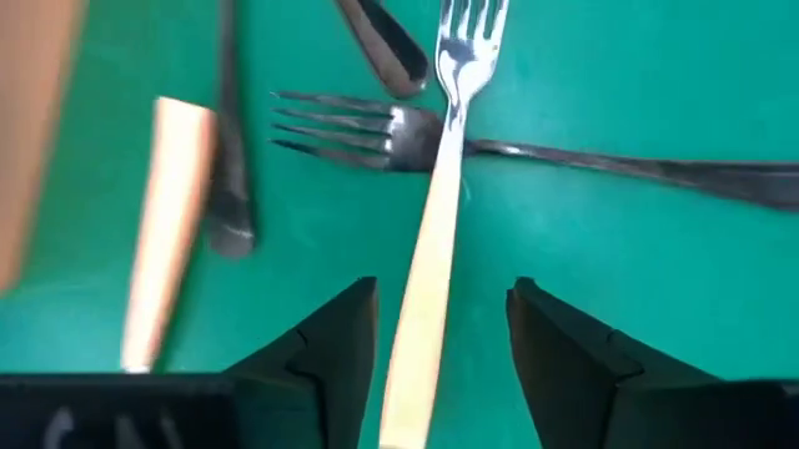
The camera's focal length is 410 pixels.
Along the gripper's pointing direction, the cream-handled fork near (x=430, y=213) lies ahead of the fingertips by 48mm.
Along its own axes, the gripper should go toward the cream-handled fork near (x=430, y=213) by 0mm left and 7mm up.
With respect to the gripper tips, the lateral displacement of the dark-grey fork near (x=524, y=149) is 36mm right.
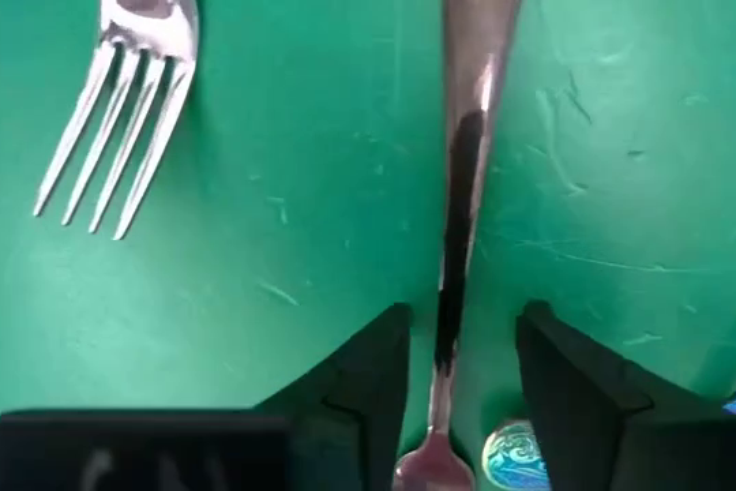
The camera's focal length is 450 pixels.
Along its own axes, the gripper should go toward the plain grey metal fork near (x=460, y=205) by 2mm left and 31mm up.
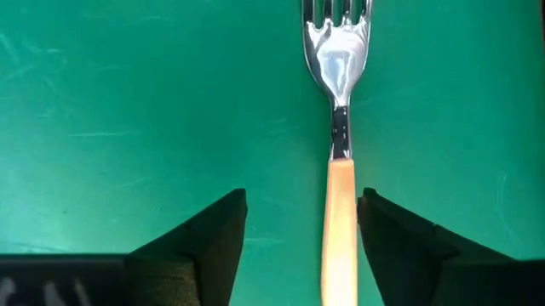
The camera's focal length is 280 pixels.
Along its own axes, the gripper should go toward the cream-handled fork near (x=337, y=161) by 15mm right and 13mm up.
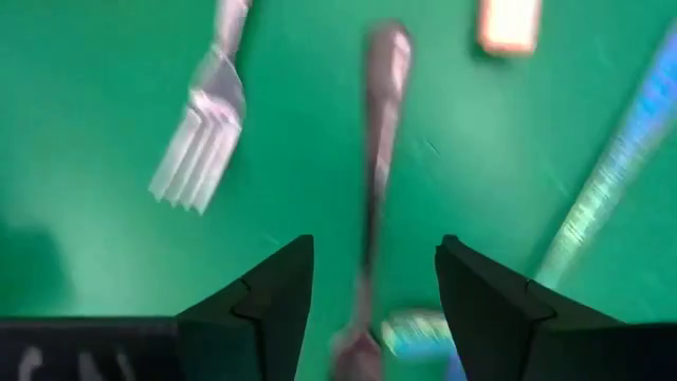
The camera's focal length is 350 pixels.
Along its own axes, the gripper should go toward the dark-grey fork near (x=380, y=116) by 6mm right and 34mm up.
